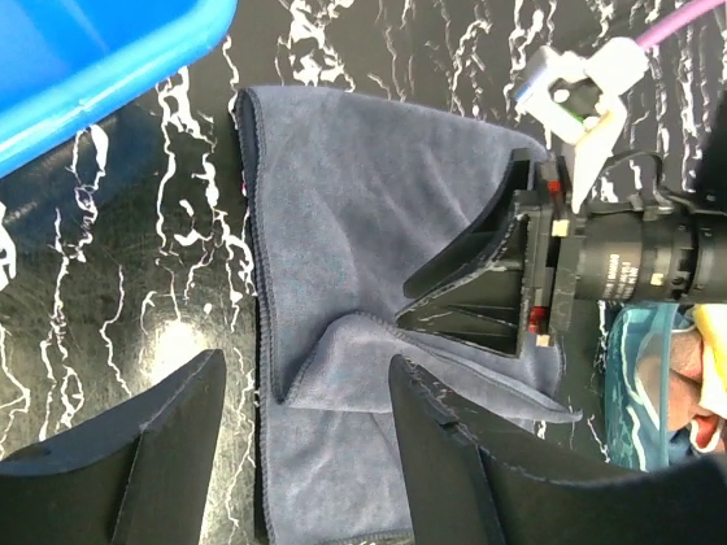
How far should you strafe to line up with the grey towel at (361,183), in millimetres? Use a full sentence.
Measured sideways from the fingers, the position of the grey towel at (361,183) is 38 mm right.

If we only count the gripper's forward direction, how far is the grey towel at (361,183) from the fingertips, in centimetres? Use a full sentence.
The remaining forward travel before the fingers are even with the grey towel at (361,183) is 24 cm.

